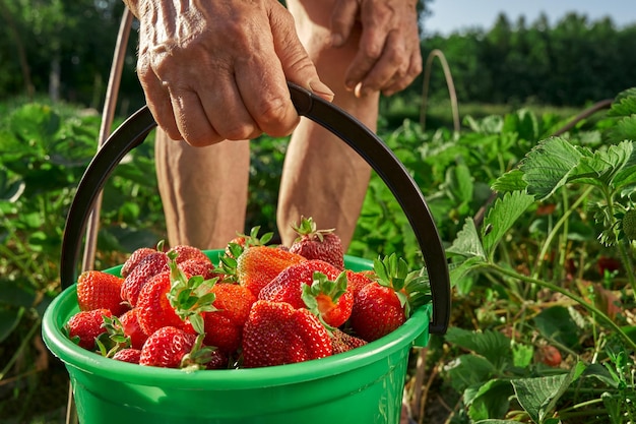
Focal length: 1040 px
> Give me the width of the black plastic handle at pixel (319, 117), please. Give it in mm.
207 mm
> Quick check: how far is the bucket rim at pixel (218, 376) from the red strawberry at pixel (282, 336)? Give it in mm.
They're about 56 mm apart.
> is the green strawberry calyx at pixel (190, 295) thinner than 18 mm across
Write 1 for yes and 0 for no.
0
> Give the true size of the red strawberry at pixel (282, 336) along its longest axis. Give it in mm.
That's around 50 mm.
